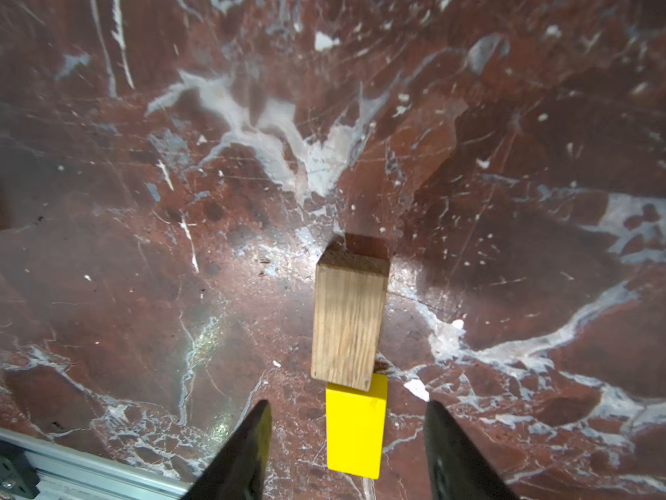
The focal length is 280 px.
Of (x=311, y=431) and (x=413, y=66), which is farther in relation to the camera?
(x=311, y=431)

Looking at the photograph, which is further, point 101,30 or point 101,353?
point 101,353

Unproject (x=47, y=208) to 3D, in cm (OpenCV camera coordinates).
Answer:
(-15.0, -2.1, 15.6)

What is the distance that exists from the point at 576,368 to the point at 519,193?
3.24 inches

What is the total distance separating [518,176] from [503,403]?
10.6 centimetres

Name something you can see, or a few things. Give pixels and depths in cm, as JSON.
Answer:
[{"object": "yellow block", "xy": [356, 428], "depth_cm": 14.5}, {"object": "tan wood block", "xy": [350, 320], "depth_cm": 12.0}]

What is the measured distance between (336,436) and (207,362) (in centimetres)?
8.7

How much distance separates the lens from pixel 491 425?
14.3cm

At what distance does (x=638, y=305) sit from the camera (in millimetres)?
104

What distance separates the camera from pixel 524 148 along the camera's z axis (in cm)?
9.4

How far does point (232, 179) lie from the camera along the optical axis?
124 millimetres

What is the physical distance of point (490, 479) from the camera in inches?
2.38

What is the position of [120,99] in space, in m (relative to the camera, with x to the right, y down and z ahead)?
(-0.088, -0.058, 0.122)

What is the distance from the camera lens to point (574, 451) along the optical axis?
13.7cm

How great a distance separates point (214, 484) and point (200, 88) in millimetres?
120

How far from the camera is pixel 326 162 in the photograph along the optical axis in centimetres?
11.2

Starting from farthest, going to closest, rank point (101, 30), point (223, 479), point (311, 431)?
point (311, 431) > point (101, 30) > point (223, 479)

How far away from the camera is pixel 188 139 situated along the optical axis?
12.2 cm
